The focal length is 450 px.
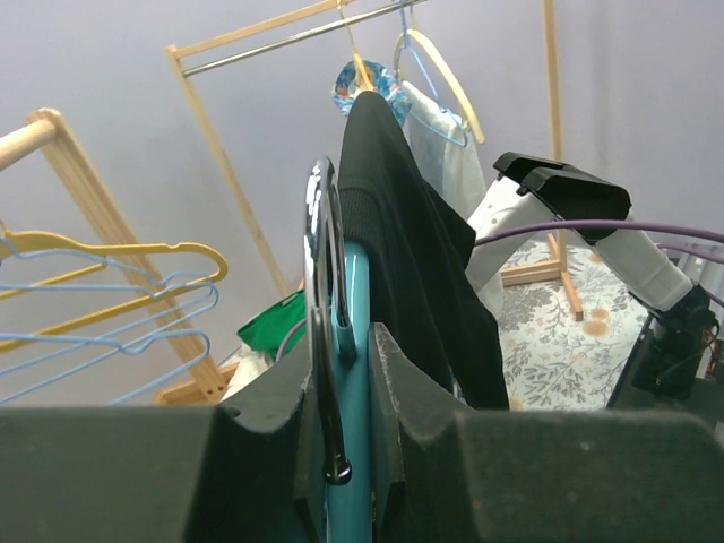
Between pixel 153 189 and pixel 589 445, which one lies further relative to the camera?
pixel 153 189

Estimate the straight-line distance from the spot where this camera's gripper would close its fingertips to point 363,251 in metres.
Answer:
0.03

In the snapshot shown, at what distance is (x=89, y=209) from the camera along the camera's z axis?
0.66m

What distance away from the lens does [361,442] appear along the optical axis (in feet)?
0.37

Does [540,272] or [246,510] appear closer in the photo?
[246,510]

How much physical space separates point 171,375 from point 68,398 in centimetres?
17.9

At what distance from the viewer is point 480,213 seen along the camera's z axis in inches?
19.63

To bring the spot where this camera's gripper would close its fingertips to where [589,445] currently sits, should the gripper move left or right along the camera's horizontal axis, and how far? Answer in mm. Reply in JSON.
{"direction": "right", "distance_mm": 19}

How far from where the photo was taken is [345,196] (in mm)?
169

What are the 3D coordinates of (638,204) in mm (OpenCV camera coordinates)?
(576, -144, 885)

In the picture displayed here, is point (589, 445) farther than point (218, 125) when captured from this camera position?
No

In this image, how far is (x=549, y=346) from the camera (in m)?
0.77

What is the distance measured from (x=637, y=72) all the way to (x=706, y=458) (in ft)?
3.06

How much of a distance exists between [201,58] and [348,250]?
2.691 ft

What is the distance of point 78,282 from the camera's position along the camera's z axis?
781 mm

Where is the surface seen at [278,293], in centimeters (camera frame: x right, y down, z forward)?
(-18.5, 4.5, 110.8)

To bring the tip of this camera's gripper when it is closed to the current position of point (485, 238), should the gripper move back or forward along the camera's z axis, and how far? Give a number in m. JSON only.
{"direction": "forward", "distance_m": 0.327}

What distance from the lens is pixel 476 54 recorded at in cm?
90.3

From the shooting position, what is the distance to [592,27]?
2.487 ft

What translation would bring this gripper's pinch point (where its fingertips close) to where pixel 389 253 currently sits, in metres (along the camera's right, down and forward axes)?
(0.016, -0.027, 0.030)

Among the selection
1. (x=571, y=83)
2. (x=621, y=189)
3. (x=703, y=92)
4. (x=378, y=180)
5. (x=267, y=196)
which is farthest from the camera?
(x=267, y=196)

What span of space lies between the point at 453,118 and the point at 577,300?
0.43 meters

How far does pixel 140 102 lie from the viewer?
798 millimetres

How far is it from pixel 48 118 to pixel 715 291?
3.541ft

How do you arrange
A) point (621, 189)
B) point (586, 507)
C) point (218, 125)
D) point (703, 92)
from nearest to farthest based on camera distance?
point (586, 507)
point (621, 189)
point (703, 92)
point (218, 125)

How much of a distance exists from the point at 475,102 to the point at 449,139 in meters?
0.42

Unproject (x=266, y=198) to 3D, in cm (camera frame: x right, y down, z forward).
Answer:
(-20.2, -18.0, 103.5)
